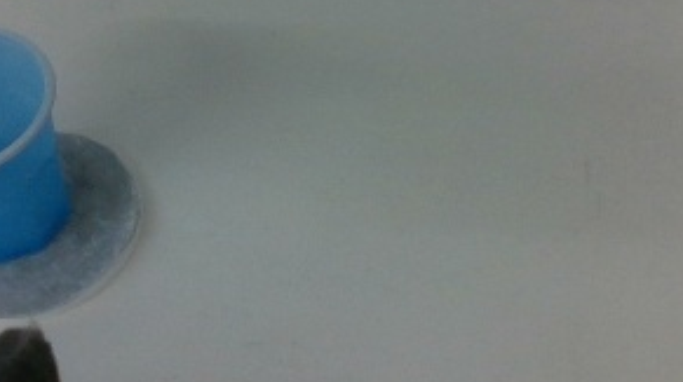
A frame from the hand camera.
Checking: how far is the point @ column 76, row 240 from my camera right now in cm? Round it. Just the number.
43
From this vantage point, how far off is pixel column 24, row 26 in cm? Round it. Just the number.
51
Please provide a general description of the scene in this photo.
The photo shows a plain, pale surface that is mostly empty. At the left edge, partly out of view, there is a blue object standing on a round grey disc. A dark shape is also visible in the lower left corner.
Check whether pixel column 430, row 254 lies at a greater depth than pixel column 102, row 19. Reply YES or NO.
NO
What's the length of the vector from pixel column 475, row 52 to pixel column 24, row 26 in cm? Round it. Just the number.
22
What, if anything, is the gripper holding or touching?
The gripper does not appear to be holding or touching anything in view.
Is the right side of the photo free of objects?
Yes, it is empty.
